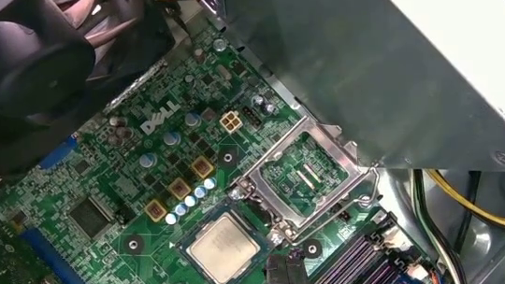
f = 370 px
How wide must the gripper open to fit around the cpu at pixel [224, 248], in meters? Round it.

0.03

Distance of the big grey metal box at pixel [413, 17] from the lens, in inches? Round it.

4

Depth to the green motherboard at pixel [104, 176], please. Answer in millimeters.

220

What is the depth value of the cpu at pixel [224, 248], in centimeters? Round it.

21

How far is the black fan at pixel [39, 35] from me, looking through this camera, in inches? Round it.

4

